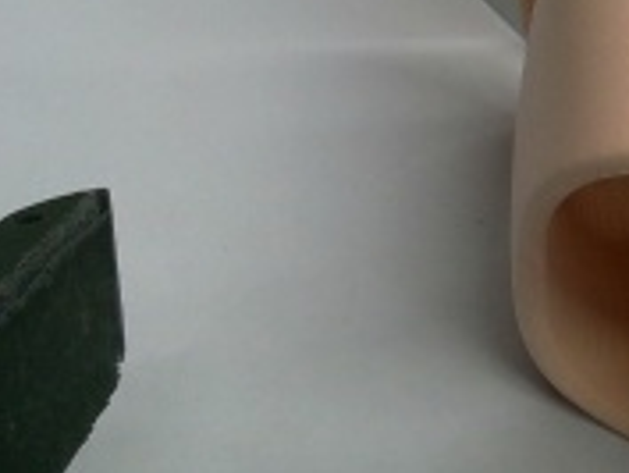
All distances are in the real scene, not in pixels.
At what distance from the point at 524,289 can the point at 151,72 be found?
0.426 feet

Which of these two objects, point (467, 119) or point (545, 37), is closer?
point (545, 37)

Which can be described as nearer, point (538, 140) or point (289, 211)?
point (538, 140)

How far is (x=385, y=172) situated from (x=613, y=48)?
0.088 m

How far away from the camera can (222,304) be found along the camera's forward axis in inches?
6.75

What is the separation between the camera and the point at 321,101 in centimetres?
23.4

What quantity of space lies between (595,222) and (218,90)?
11.2 cm

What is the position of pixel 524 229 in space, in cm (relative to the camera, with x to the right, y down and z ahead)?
(3.9, -0.1, 13.9)

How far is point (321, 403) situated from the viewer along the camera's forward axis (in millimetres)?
158

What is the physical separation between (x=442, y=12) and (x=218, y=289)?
0.172m

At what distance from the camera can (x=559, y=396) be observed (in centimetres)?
17.2

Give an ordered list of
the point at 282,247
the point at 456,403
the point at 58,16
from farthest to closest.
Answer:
the point at 58,16, the point at 282,247, the point at 456,403

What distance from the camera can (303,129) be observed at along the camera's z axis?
221mm

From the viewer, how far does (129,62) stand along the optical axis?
0.742 ft

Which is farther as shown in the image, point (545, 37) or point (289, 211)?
point (289, 211)

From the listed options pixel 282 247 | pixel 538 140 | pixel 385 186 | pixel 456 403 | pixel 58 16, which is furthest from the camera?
pixel 58 16

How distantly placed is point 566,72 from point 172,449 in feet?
0.332

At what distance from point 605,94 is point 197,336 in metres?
0.094

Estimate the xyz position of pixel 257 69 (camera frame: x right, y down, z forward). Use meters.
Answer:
(-0.017, -0.052, 0.239)

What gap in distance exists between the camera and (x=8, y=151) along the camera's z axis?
7.50 inches

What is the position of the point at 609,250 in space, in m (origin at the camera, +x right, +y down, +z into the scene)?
(0.075, 0.004, 0.192)

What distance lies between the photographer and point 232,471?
145 millimetres

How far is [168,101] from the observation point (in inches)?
8.57
